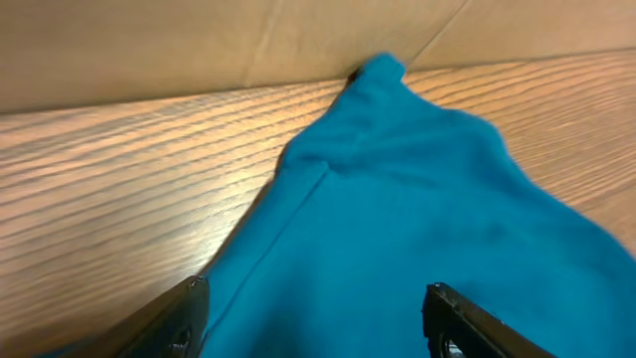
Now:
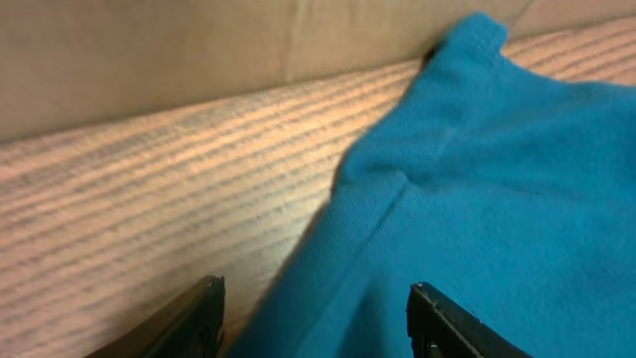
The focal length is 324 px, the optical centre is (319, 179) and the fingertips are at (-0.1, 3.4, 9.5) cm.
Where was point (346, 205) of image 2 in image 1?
[285, 182]
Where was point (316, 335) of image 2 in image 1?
[261, 269]
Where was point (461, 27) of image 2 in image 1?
[375, 62]
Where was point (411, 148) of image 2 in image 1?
[333, 146]
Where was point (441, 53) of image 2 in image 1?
[360, 79]
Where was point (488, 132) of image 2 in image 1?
[386, 139]
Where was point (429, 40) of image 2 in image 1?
[353, 66]
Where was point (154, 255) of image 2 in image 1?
[140, 211]
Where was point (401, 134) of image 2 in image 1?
[327, 136]
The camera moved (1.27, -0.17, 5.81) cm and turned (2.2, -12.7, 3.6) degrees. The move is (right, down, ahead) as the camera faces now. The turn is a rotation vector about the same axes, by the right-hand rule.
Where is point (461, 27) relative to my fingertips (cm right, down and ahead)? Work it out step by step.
Match in image 1: (375, 62)
Lens distortion: small
Corrected for the turn = (375, 62) rotated by (-2.2, 12.7, -3.6) degrees = (444, 63)
Shift in y = 63 − 27 = 36 px
Pixels from centre = 63 − 179 = -116 px
Depth = (focal length × move down − pixels from centre × move ahead) / shift = (324 × (-0.17) − (-116) × 5.81) / 36 = (-55.08 − (-673.96)) / 36 = 618.88 / 36 = 17.2 cm
Right of the camera ≈ 7.7 cm
Down from the camera ≈ -8.2 cm
Offset = (right, down, depth) − fingertips = (7.7, -8.2, 17.2) − (-0.1, 3.4, 9.5) = (7.8, -11.6, 7.7) cm
Would closing now pinch that exact spot? no
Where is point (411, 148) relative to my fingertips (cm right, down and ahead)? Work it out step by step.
Match in image 1: (333, 146)
Lens distortion: small
Corrected for the turn = (333, 146) rotated by (-2.2, 12.7, -3.6) degrees = (405, 155)
Shift in y = 155 − 148 = 7 px, too small to triangulate
Depth by eye ≈ 14.2 cm
Right of the camera = (x − centre x) × depth / focal length = (411 − 319) × 14.2 / 324 = 4.0 cm
Down from the camera = (y − centre y) × depth / focal length = (148 − 179) × 14.2 / 324 = -1.4 cm
Offset = (right, down, depth) − fingertips = (4.0, -1.4, 14.2) − (-0.1, 3.4, 9.5) = (4.1, -4.8, 4.7) cm
Would closing now pinch that exact spot? no
